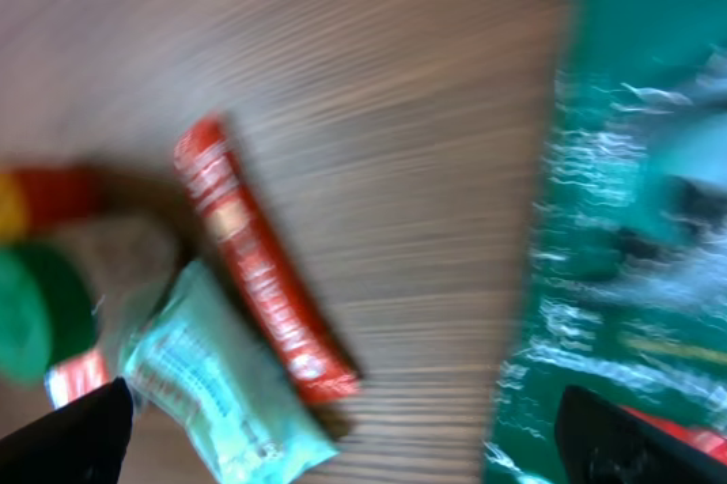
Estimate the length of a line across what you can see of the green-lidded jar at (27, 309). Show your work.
Physical size: about 5.5 cm
Opposite edges: (5, 247), (48, 368)
Size in pixels = sqrt((48 - 5)^2 + (368 - 247)^2) = 128 px
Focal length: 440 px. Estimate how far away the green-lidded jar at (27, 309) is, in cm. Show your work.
Depth = focal length * physical size / size in pixels = 440 * 5.5 / 128 = 18.9 cm
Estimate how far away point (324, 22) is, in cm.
18.6
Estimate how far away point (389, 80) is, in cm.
18.0
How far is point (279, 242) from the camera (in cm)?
22.2
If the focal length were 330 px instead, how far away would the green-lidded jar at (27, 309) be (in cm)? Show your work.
Depth = focal length * physical size / size in pixels = 330 * 5.5 / 128 = 14.2 cm
